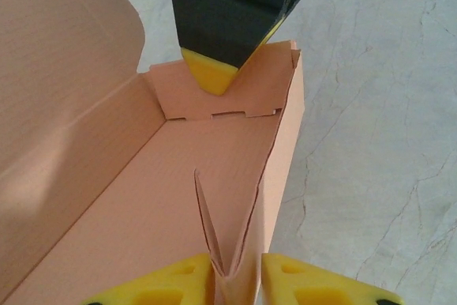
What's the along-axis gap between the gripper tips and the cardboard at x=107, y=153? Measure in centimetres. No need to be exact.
9 centimetres

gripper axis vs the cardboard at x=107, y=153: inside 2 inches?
No

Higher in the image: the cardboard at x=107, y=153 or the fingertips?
The cardboard at x=107, y=153

